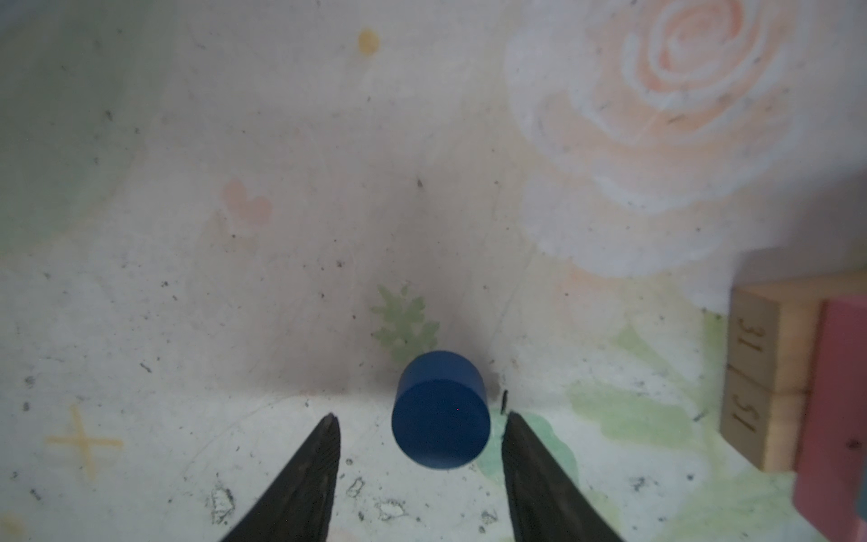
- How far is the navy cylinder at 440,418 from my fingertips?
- 0.010 metres
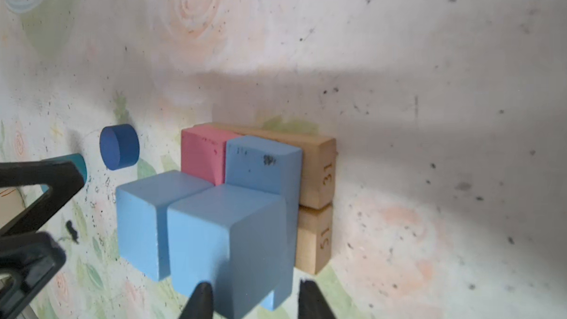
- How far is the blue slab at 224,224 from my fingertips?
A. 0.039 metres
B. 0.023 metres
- B
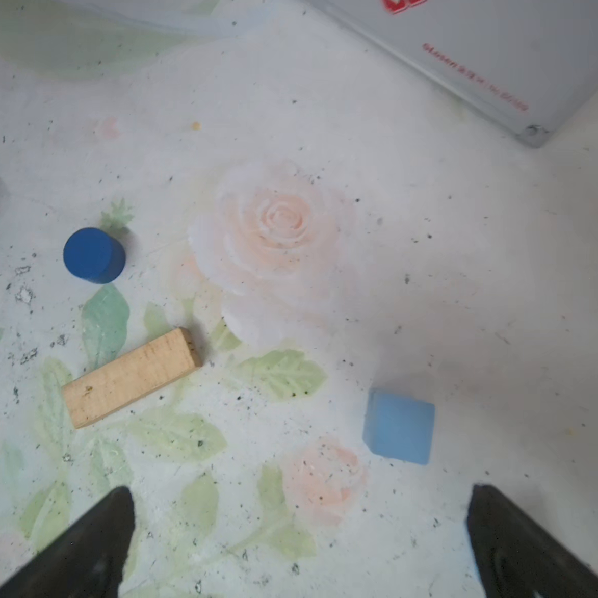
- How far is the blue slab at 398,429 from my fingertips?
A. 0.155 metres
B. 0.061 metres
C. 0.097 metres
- C
